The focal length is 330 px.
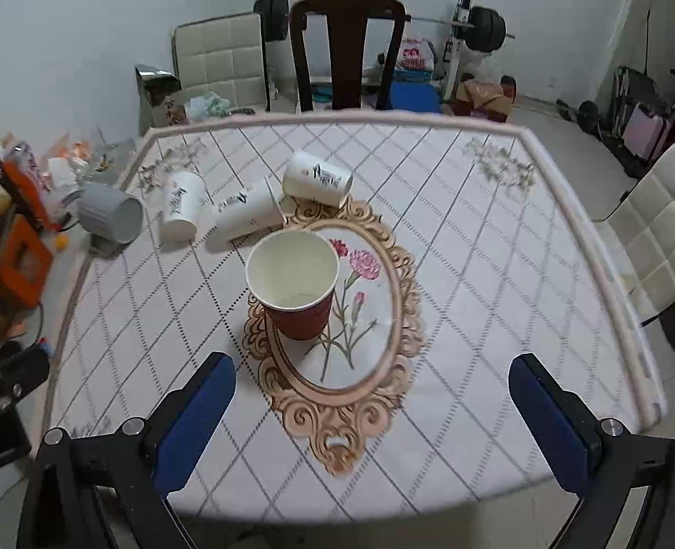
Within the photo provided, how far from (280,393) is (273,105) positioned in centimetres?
214.8

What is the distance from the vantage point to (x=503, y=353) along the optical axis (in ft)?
1.180

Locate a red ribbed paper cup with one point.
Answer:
(296, 291)

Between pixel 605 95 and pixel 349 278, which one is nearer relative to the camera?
pixel 349 278

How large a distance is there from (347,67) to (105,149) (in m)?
0.889

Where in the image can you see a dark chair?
(347,52)

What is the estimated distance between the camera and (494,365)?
352 mm

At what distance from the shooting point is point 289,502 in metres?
0.275

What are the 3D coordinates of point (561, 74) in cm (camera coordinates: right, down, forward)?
(185.8, -169.5, 193.6)

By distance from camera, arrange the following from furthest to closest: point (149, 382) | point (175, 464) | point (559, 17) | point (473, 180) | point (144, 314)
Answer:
point (559, 17) > point (473, 180) > point (144, 314) > point (149, 382) > point (175, 464)

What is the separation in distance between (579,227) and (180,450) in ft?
2.076

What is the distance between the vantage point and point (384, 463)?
298mm

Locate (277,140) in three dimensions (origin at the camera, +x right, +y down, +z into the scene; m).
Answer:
(-0.120, -0.254, 0.593)

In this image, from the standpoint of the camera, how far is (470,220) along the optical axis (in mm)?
479

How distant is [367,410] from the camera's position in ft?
1.087

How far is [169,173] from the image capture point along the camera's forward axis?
21.71 inches

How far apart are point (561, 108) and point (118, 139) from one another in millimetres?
3193

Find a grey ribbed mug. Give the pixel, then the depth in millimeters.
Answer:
(109,216), 402 millimeters

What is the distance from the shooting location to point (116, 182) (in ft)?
1.802

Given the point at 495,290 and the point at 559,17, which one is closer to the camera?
the point at 495,290
